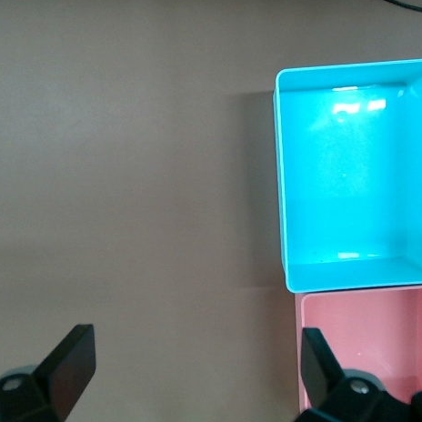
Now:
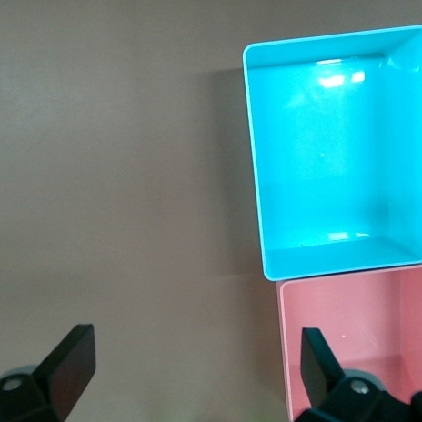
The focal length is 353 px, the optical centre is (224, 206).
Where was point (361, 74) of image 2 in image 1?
[383, 101]
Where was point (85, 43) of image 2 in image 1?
[127, 63]
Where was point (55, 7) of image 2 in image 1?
[103, 31]
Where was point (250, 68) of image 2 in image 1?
[281, 91]
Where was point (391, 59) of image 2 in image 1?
[413, 88]
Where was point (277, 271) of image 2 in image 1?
[299, 284]
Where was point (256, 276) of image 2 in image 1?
[276, 289]
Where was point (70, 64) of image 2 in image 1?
[112, 81]
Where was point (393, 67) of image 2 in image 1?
[414, 96]
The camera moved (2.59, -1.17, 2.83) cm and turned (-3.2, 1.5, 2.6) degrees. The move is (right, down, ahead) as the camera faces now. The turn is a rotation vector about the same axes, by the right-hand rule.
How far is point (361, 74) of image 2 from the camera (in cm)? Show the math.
Match in image 1: (383, 101)
Lens distortion: small
Corrected for the turn = (383, 101) rotated by (3.2, -1.5, -2.6) degrees = (370, 73)
Shift in x = 370 - 361 = 9 px, too small to triangulate
Depth by eye ≈ 54.6 cm
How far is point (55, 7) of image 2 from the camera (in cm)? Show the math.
Match in image 1: (103, 31)
Lens distortion: small
Corrected for the turn = (103, 31) rotated by (3.2, -1.5, -2.6) degrees = (80, 10)
Shift in x = 80 - 55 = 25 px
Pixels from centre = 80 - 224 = -144 px
Depth = (focal length * move right - pixels from centre * move ahead) / shift = (353 * 2.59 - (-144) * 2.83) / 25 = (914.27 - (-407.52)) / 25 = 1321.79 / 25 = 52.9 cm
